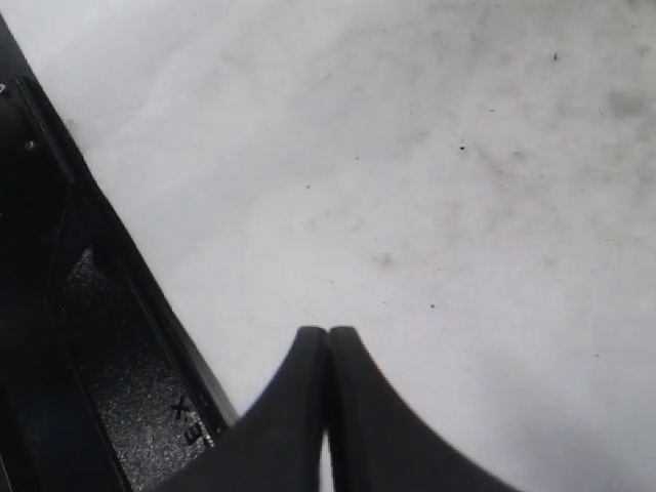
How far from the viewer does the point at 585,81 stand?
0.246 metres

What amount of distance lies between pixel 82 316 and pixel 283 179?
0.168 m

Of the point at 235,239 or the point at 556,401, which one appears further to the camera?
the point at 235,239

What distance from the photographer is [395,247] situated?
0.883 ft

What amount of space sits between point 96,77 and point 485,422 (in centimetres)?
36.3

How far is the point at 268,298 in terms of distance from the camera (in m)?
0.295

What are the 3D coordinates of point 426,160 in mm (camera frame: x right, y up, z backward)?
(53, 34, -271)

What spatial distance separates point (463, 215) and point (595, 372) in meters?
0.091

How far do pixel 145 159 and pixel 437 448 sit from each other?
32.9 cm

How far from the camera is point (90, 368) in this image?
33.0 centimetres

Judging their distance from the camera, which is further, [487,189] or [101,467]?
[101,467]

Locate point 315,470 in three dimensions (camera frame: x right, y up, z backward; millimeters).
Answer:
(-2, -32, -66)

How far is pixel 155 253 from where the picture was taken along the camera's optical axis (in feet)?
1.101

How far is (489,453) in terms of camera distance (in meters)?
0.232

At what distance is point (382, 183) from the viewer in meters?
0.279

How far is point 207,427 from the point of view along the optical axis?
0.289 meters

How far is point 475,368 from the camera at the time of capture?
24.2cm

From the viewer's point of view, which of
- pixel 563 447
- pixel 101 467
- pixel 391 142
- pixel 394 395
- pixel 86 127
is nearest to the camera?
pixel 394 395

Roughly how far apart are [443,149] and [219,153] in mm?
147

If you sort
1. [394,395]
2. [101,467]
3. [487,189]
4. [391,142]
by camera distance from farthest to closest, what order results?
1. [101,467]
2. [391,142]
3. [487,189]
4. [394,395]

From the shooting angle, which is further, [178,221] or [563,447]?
[178,221]

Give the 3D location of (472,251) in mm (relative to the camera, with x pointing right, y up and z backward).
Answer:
(72, -14, -253)

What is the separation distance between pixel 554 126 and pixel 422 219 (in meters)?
0.078
